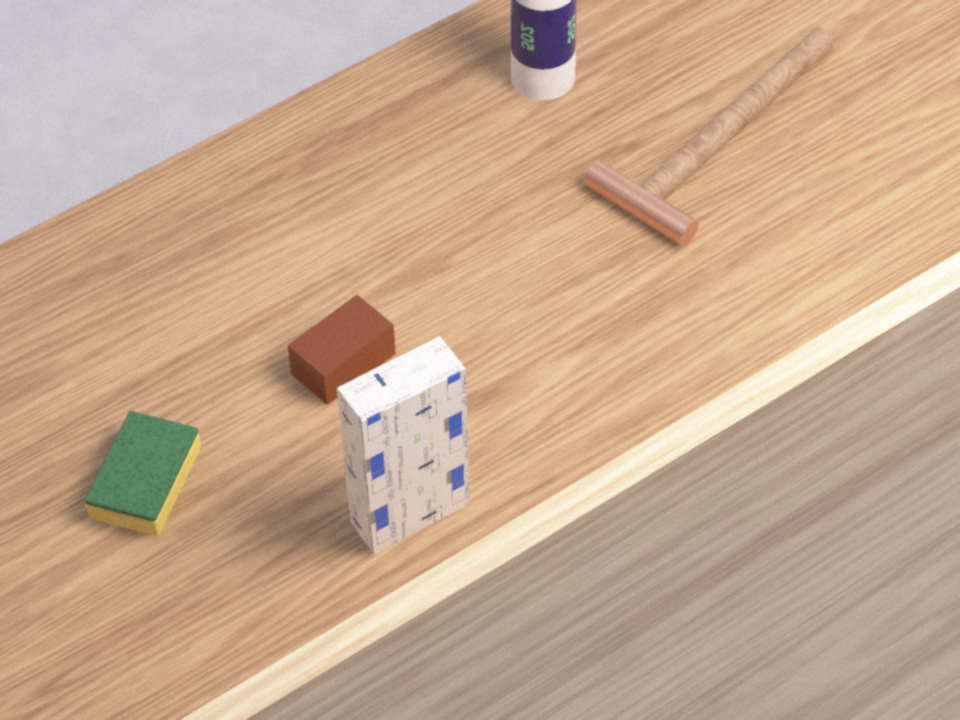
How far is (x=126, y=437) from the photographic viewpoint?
2.013 meters

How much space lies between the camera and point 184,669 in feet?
6.264

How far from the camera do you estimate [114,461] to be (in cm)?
199.8

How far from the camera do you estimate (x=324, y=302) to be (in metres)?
2.133

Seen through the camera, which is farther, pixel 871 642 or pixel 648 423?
pixel 648 423

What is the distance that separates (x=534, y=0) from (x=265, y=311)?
367 millimetres

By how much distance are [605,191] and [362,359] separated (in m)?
0.286

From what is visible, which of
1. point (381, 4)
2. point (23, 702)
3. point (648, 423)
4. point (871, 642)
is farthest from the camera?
point (381, 4)

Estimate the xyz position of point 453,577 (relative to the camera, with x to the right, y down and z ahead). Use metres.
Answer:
(-0.015, 0.119, 1.344)

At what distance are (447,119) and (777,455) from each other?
868 mm

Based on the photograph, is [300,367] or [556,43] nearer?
[300,367]

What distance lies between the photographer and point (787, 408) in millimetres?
1435

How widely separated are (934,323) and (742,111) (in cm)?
78.1

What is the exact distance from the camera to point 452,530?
78.15 inches

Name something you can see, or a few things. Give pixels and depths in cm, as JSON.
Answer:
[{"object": "sponge", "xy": [143, 473], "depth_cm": 199.1}, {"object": "hammer", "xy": [703, 146], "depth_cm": 220.6}]

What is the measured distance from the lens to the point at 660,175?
218.4 cm

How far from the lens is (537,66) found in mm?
2243

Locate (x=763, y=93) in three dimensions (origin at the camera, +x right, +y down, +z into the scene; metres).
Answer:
(0.259, -0.244, 2.246)
